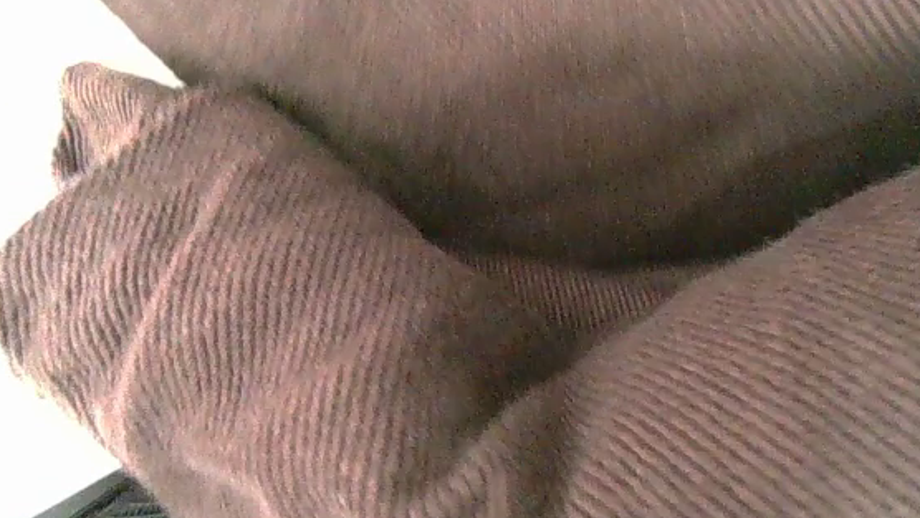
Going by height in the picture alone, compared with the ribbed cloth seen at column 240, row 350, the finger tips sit lower.
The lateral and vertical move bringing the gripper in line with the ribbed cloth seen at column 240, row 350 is 3.3cm left and 2.7cm up.
